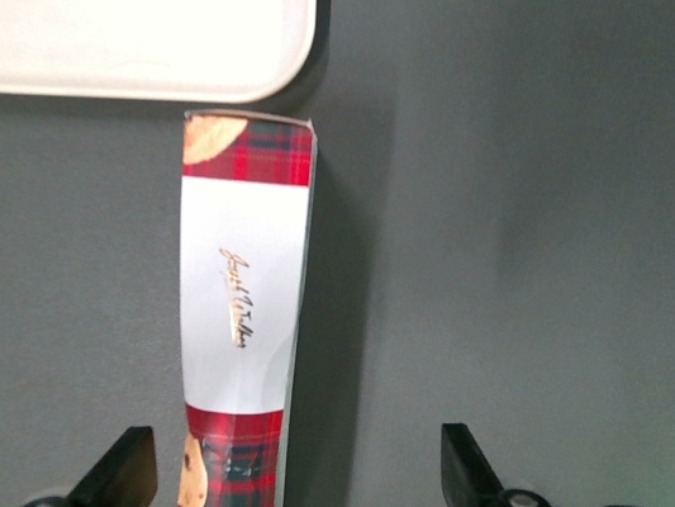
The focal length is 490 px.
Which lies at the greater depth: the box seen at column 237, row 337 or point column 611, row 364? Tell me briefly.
Farther: point column 611, row 364
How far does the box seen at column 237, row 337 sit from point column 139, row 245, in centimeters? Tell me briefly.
10.8 cm
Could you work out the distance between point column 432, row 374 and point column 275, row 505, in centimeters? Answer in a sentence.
I get 9.8 cm.
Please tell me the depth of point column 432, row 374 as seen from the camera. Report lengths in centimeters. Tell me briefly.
Looks like 23.8 cm.
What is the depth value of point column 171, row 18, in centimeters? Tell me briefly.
About 22.2 cm from the camera.
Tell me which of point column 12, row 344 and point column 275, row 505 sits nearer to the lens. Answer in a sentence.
The closer one is point column 275, row 505.
